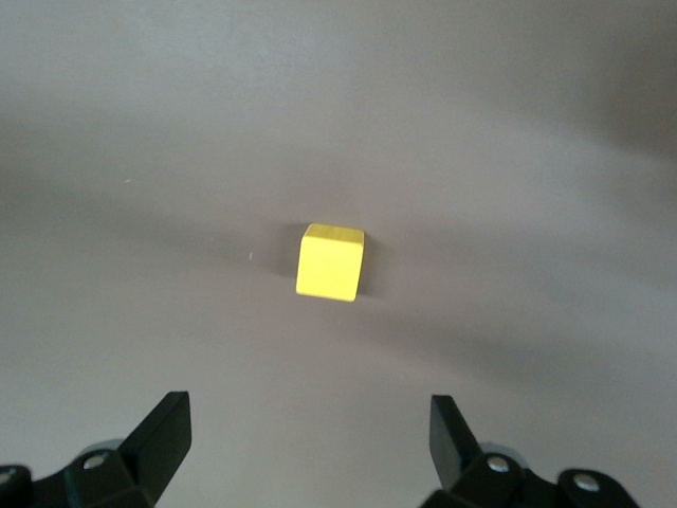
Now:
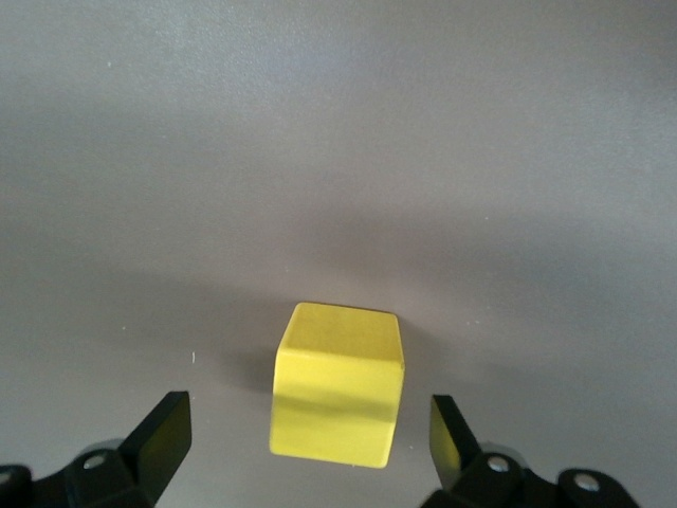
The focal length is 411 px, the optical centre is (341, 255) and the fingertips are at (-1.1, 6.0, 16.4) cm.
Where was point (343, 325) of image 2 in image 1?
[334, 231]
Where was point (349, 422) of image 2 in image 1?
[336, 275]
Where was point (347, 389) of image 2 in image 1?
[335, 258]
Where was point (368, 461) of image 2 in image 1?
[346, 297]
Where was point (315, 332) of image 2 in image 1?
[320, 232]
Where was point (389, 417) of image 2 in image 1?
[356, 272]
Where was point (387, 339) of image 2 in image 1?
[357, 236]
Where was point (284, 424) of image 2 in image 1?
[304, 277]
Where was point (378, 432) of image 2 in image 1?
[350, 281]
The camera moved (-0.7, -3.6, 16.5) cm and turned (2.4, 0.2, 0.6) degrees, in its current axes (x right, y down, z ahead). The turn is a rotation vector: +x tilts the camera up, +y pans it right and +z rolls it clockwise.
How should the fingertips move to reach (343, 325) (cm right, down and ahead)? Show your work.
In image 1: (334, 231)
Lens distortion: small
With the camera's turn undone = (334, 231) rotated by (-2.4, -0.2, -0.6) degrees = (332, 248)
Parallax in y = 248 - 325 = -77 px
Pixels from centre = 248 - 255 = -7 px
Depth = (focal length * move down - pixels from centre * move ahead) / parallax = (411 * (-3.6) - (-7) * 16.5) / (-77) = (-1479.6 - (-115.5)) / (-77) = -1364.1 / (-77) = 17.7 cm
Right of the camera = (x - centre x) * depth / focal length = (343 - 341) * 17.7 / 411 = 0.1 cm
Down from the camera = (y - centre y) * depth / focal length = (325 - 255) * 17.7 / 411 = 3.0 cm
Offset = (right, down, depth) - fingertips = (0.1, 3.0, 17.7) - (-1.1, 6.0, 16.4) = (1.2, -3.0, 1.3) cm
Would the fingertips close on that exact spot? no
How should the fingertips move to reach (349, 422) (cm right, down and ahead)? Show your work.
In image 1: (336, 275)
Lens distortion: small
With the camera's turn undone = (336, 275) rotated by (-2.4, -0.2, -0.6) degrees = (335, 292)
Parallax in y = 292 - 422 = -130 px
Pixels from centre = 292 - 255 = 37 px
Depth = (focal length * move down - pixels from centre * move ahead) / parallax = (411 * (-3.6) - 37 * 16.5) / (-130) = (-1479.6 - 610.5) / (-130) = -2090.1 / (-130) = 16.1 cm
Right of the camera = (x - centre x) * depth / focal length = (349 - 341) * 16.1 / 411 = 0.3 cm
Down from the camera = (y - centre y) * depth / focal length = (422 - 255) * 16.1 / 411 = 6.5 cm
Offset = (right, down, depth) - fingertips = (0.3, 6.5, 16.1) - (-1.1, 6.0, 16.4) = (1.4, 0.5, -0.3) cm
Would the fingertips close on that exact spot? yes
